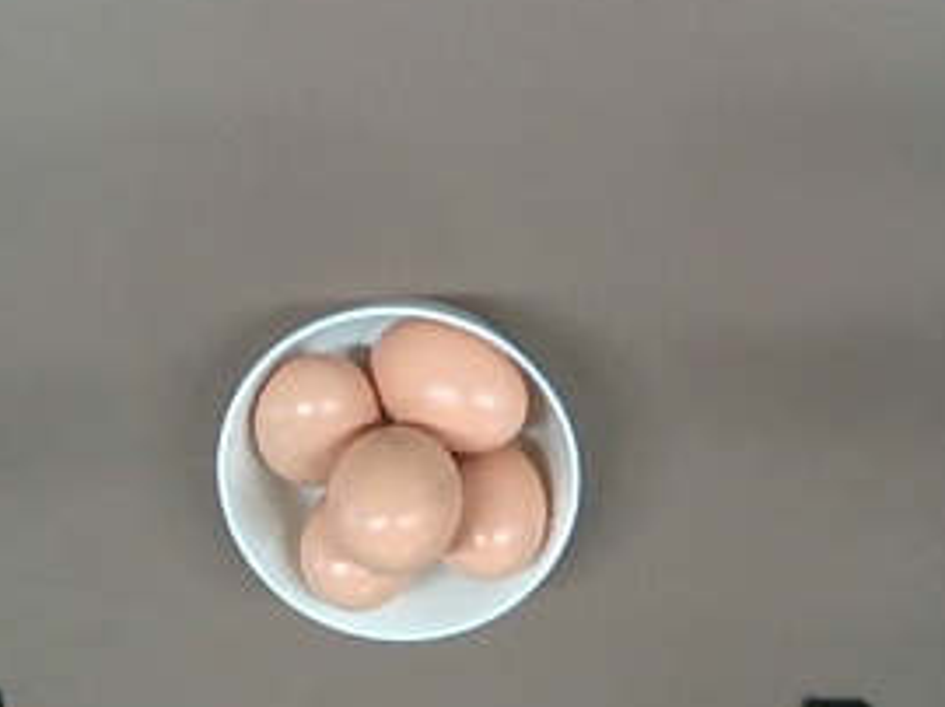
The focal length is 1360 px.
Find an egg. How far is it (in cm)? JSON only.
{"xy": [442, 383], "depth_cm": 44.1}
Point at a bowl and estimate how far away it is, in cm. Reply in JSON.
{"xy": [264, 509], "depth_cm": 46.7}
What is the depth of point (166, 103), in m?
0.464
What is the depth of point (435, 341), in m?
0.443
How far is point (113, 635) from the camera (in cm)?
51.5
